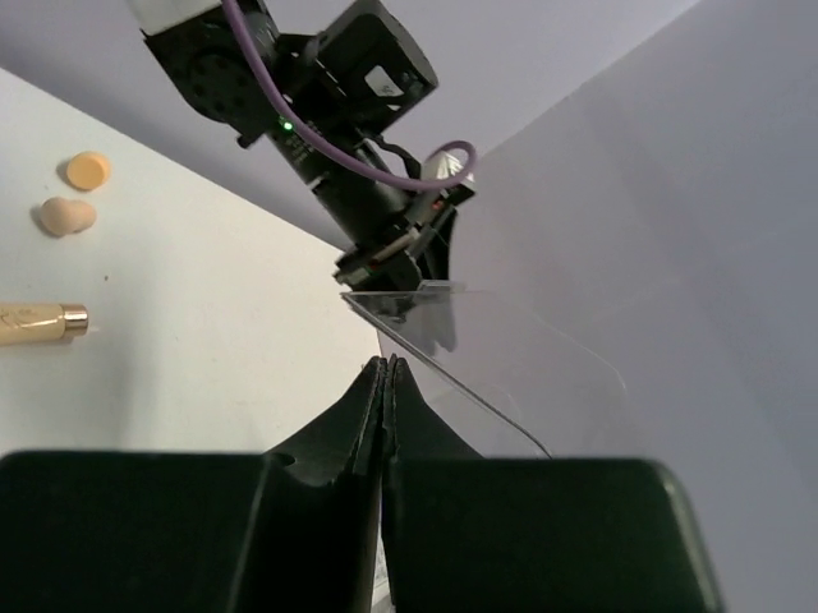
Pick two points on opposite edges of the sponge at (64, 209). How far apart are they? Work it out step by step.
Physical span ≈ 4.0 cm
Edge pixels: (61, 196), (70, 233)
Span in pixels = sqrt((70 - 61)^2 + (233 - 196)^2) = 38 px
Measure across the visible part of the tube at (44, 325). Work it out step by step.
Physical span ≈ 3.6 cm
Edge pixels: (44, 303), (44, 341)
Span in pixels = 341 - 303 = 38 px
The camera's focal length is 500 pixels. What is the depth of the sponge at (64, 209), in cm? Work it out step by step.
Depth = focal length * physical span / span in pixels = 500 * 4.0 / 38 = 52.6 cm
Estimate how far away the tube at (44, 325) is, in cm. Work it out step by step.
Depth = focal length * physical span / span in pixels = 500 * 3.6 / 38 = 47.4 cm
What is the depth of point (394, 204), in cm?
36.0
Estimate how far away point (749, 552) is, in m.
0.537
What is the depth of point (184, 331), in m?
0.617
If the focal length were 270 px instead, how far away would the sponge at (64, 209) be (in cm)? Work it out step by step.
Depth = focal length * physical span / span in pixels = 270 * 4.0 / 38 = 28.4 cm
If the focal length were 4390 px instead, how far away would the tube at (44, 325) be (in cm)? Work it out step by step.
Depth = focal length * physical span / span in pixels = 4390 * 3.6 / 38 = 415.9 cm
